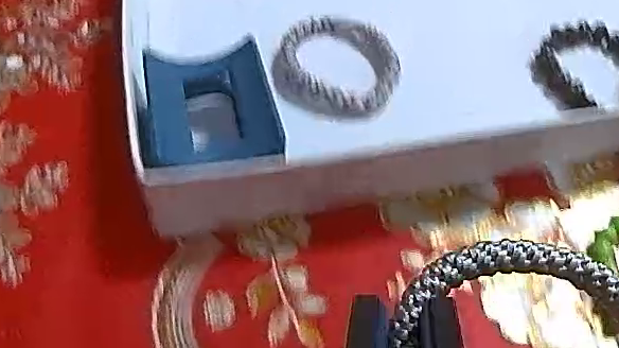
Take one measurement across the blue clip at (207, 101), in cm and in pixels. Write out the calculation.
Physical span ≈ 4.8 cm
Opposite edges: (146, 107), (273, 95)
Apparent span = √((273 − 146)² + (107 − 95)²) = 128 px
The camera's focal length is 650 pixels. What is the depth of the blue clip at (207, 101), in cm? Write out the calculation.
Distance from the camera = focal length × physical span ÷ apparent span = 650 × 4.8 ÷ 128 = 24.4 cm
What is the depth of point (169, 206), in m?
0.216
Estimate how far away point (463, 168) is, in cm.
25.2
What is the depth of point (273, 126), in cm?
23.3
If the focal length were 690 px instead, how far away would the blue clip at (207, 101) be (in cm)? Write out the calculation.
Distance from the camera = focal length × physical span ÷ apparent span = 690 × 4.8 ÷ 128 = 25.9 cm
